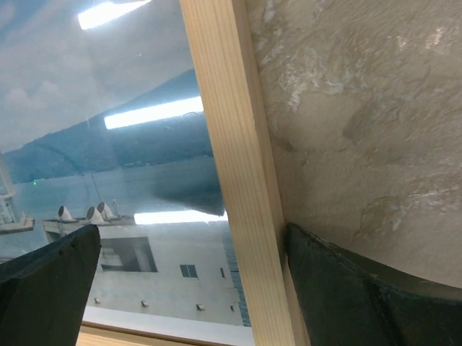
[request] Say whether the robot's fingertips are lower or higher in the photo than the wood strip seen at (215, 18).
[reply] In the photo, the robot's fingertips appear lower than the wood strip seen at (215, 18).
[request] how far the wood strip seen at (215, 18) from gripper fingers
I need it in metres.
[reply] 0.092 metres away.
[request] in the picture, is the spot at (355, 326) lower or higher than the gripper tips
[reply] The spot at (355, 326) is lower in the picture.
